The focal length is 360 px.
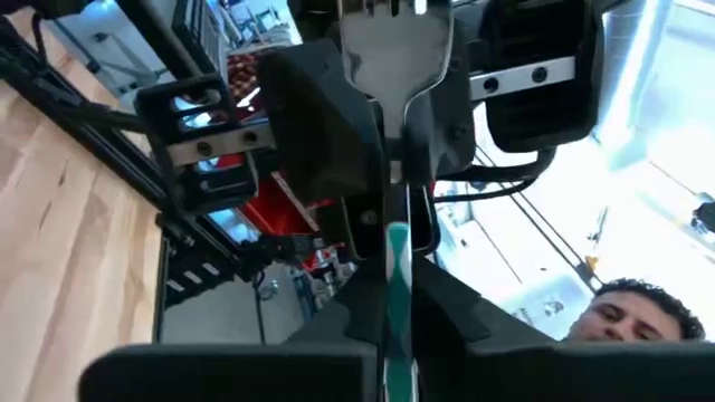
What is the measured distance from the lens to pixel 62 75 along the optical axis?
0.494 m

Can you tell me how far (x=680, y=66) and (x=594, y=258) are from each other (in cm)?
144.2

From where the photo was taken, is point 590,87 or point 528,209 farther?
point 528,209

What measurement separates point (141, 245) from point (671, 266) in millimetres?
3352

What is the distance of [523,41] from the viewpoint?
154 millimetres

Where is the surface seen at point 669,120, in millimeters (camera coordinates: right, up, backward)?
(2147, 591, -2482)

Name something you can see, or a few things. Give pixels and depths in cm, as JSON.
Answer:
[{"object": "fork", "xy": [394, 49], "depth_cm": 10.3}]

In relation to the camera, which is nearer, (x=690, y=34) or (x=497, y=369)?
(x=497, y=369)

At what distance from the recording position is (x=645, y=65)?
2.194 metres

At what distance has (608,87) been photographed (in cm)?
236.1

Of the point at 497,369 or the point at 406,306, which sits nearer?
the point at 497,369

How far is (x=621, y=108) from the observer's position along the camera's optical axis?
7.837ft

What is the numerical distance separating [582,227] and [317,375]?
3788mm

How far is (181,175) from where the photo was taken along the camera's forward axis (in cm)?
16.2

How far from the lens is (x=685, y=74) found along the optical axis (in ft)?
7.344

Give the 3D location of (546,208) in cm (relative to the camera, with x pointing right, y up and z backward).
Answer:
(186.2, -3.0, -359.2)

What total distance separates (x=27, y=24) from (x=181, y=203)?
1.798ft

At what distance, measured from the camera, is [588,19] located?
14.1 centimetres
